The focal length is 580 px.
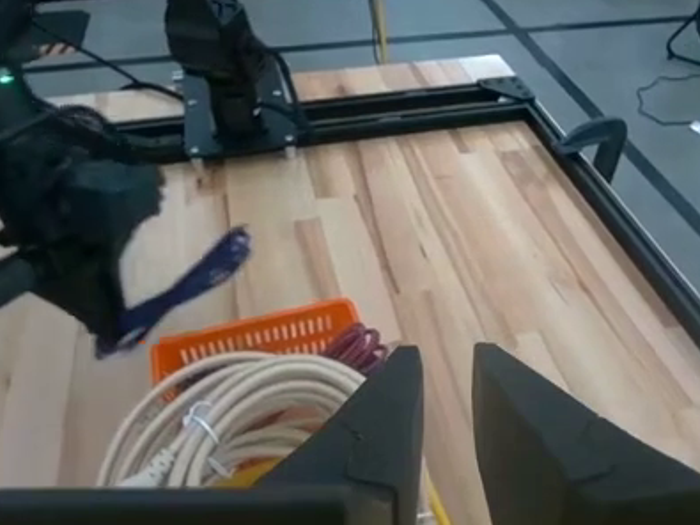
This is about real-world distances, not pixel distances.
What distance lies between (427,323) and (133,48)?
2776 mm

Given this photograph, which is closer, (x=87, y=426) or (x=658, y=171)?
(x=87, y=426)

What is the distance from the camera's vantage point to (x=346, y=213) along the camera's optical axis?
0.619 meters

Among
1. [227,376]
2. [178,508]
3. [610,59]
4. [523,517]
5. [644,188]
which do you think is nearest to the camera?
[178,508]

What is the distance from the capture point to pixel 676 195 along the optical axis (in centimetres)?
197.2

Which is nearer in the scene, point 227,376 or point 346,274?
point 227,376

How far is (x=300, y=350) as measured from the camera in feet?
1.548

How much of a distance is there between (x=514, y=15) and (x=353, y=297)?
10.060 ft

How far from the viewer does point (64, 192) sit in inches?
15.10

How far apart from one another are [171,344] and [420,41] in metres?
2.759

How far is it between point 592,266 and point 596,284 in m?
0.023

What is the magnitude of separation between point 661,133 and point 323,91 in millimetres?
2002

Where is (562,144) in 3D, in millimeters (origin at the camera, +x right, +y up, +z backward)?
(254, 141, -668)

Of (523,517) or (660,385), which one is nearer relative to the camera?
(523,517)

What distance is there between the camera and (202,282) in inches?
16.38

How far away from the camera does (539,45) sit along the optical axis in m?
2.845

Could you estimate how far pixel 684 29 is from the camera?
2.936 m

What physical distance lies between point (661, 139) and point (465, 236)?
6.758 ft

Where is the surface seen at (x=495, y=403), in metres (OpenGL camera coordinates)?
(0.022, -0.022, -0.086)

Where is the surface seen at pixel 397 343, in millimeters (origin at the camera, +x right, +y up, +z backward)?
(42, -70, -497)

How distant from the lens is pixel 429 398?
1.505 ft

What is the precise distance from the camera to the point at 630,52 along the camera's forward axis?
9.160ft

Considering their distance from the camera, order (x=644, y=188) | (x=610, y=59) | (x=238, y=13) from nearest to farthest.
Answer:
(x=238, y=13)
(x=644, y=188)
(x=610, y=59)
